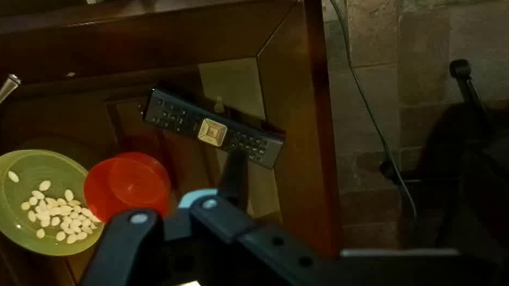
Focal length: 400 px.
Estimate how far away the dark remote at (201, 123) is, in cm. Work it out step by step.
Actual size ~ 18.3 cm
Edges: (148, 103), (278, 153)
Size in the image = sqrt((278 - 148)**2 + (153 - 103)**2) = 139 px
Distance = focal length * actual size / size in the image = 400 * 18.3 / 139 = 52.7 cm
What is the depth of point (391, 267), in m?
0.092
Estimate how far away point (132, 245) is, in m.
0.096
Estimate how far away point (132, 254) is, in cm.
9.3
